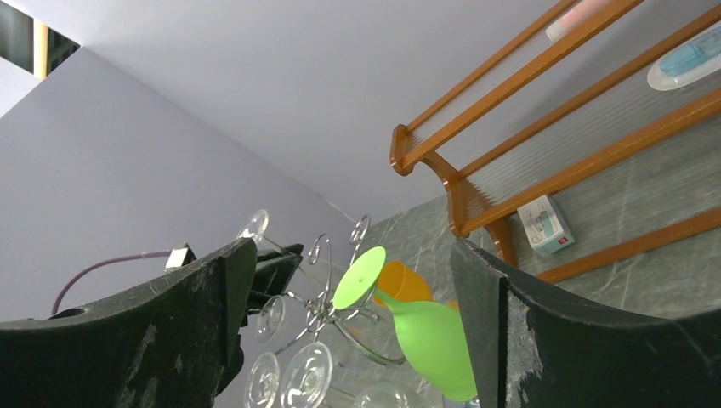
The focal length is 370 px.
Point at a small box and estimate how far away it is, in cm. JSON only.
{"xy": [549, 235], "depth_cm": 57.4}
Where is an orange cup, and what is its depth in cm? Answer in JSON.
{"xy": [411, 285], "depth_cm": 62.8}
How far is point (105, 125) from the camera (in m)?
0.840
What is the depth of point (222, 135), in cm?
101.4
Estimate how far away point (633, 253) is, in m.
0.501
